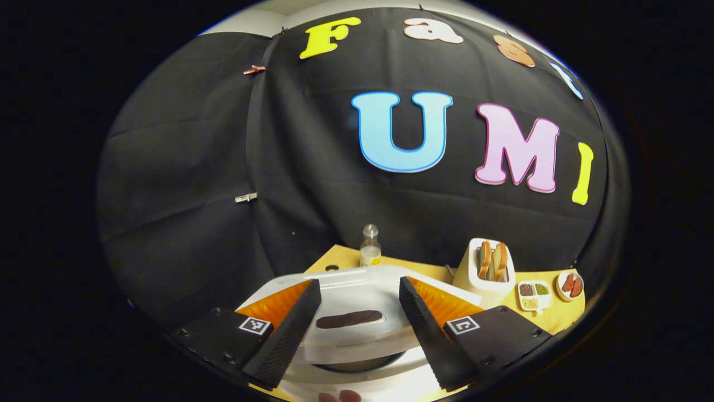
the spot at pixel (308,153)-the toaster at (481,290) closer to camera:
The toaster at (481,290)
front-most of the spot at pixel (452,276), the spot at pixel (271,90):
The spot at pixel (452,276)
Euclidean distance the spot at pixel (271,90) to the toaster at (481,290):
1058 mm
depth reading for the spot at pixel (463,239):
546 mm
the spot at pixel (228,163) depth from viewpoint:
619 mm
